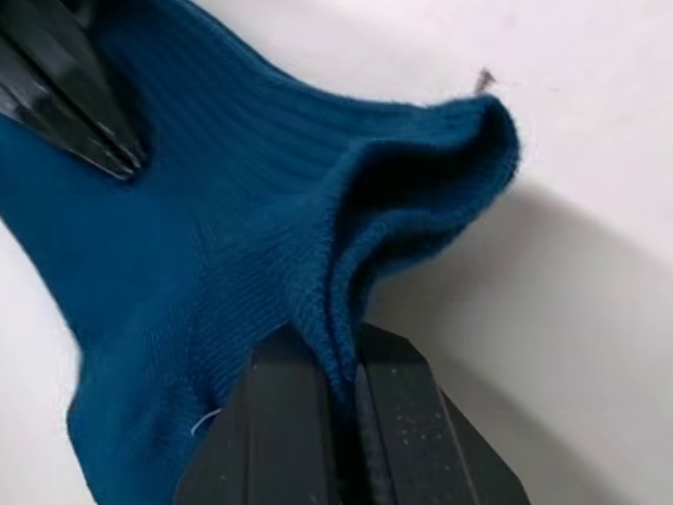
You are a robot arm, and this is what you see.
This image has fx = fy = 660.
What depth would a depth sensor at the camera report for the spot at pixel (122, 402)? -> ~13 cm.
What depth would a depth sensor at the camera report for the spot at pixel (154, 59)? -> ~18 cm.
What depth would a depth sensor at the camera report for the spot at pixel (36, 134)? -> ~18 cm.
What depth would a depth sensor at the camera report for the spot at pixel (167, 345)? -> ~13 cm.
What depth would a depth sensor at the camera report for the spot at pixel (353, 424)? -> ~7 cm.
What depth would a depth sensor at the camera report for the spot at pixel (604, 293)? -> ~12 cm.
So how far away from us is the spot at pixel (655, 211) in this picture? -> ~12 cm.
